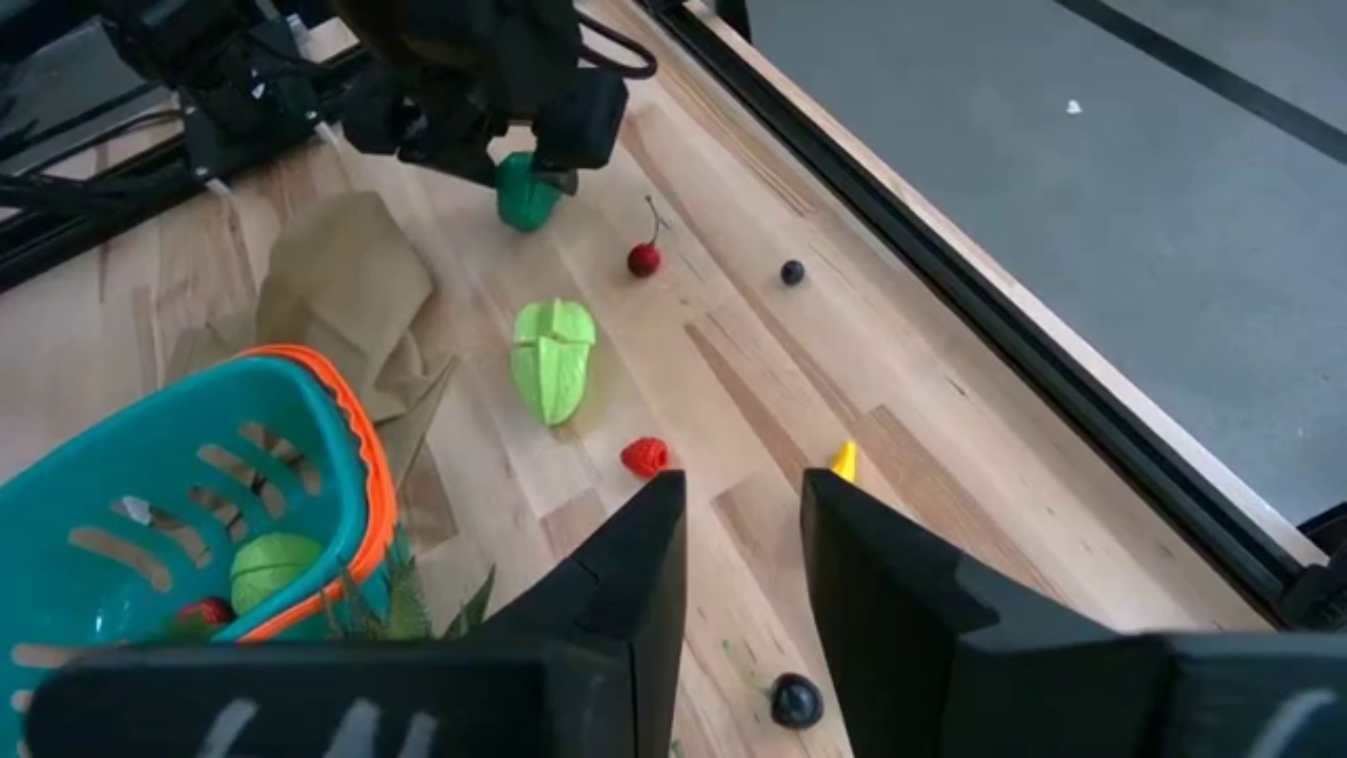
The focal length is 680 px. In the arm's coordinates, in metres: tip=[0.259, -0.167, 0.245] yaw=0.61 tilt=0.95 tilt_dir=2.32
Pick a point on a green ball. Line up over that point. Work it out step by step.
Green ball: pixel (278, 556)
Going straight down, the gripper lands at: (812, 707)
Gap right in the picture ≈ -0.279 m
Gap up in the picture ≈ 0.076 m
Picture right, in the arm's axes = (cos(yaw), sin(yaw)) = (cos(0.61), sin(0.61)) = (0.820, 0.573)
Picture up, in the arm's axes = (-sin(yaw), cos(yaw)) = (-0.573, 0.820)
Move = gap right × picture right + gap up × picture up = -0.279 × (0.820, 0.573) + 0.076 × (-0.573, 0.820) = (-0.272, -0.098) m
Goal = tip + move = (0.259, -0.167) + (-0.272, -0.098) = (-0.013, -0.265) m
Length of the move = √((-0.272)² + (-0.098)²) = 0.289 m
Lined up before moving (within 0.02 m)? 0.289 ≥ 0.02, so no
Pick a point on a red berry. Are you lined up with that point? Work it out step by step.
Red berry: pixel (642, 260)
Going straight down, the gripper lands at: (812, 707)
Gap right in the picture ≈ -0.086 m
Gap up in the picture ≈ 0.275 m
Picture right, in the arm's axes = (cos(yaw), sin(yaw)) = (cos(0.61), sin(0.61)) = (0.820, 0.573)
Picture up, in the arm's axes = (-sin(yaw), cos(yaw)) = (-0.573, 0.820)
Move = gap right × picture right + gap up × picture up = -0.086 × (0.820, 0.573) + 0.275 × (-0.573, 0.820) = (-0.228, 0.176) m
Goal = tip + move = (0.259, -0.167) + (-0.228, 0.176) = (0.031, 0.009) m
Length of the move = √((-0.228)² + 0.176²) = 0.288 m
Lined up (within 0.02 m)? 0.288 ≥ 0.02, so no
